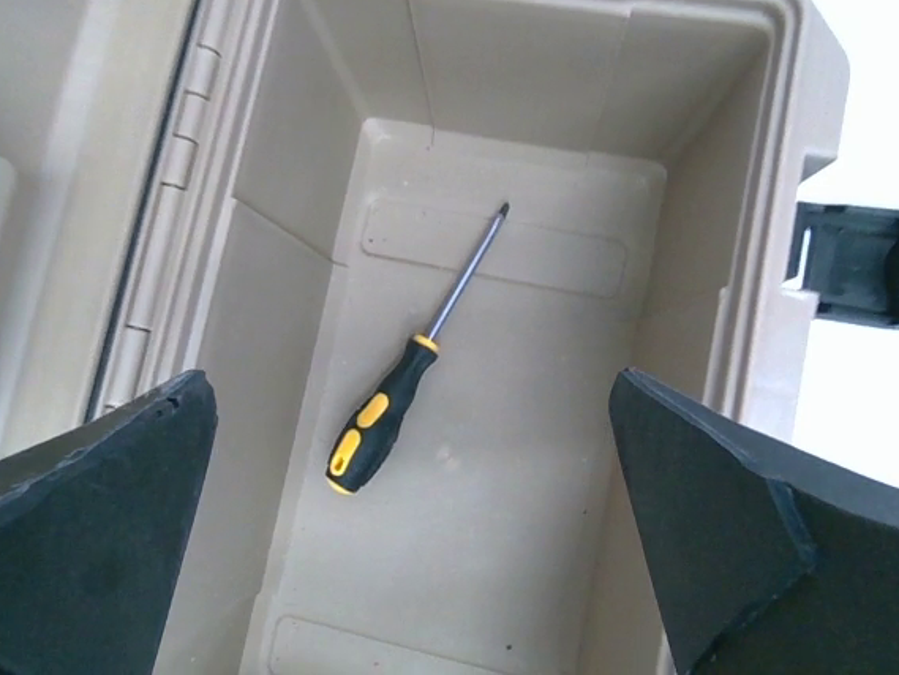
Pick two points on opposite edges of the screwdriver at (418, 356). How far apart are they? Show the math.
Actual span ≈ 19.6 cm
Endpoints: (336, 488), (507, 215)
Span in the image = √((507 − 336)² + (488 − 215)²) = 322 px
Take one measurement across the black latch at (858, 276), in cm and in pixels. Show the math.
Actual span ≈ 4.8 cm
Endpoints: (852, 322), (867, 208)
Span in the image = √((867 − 852)² + (322 − 208)²) = 115 px
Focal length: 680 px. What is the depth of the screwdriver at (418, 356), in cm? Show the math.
Depth = focal length × actual span / span in the image = 680 × 19.6 / 322 = 41.4 cm
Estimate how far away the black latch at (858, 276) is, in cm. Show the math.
Depth = focal length × actual span / span in the image = 680 × 4.8 / 115 = 28.4 cm
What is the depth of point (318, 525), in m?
0.418
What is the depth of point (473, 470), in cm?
41.4
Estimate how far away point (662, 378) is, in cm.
32.2
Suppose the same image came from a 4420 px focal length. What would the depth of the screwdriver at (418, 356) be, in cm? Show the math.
Depth = focal length × actual span / span in the image = 4420 × 19.6 / 322 = 269.0 cm
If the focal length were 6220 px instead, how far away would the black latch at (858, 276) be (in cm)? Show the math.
Depth = focal length × actual span / span in the image = 6220 × 4.8 / 115 = 259.6 cm
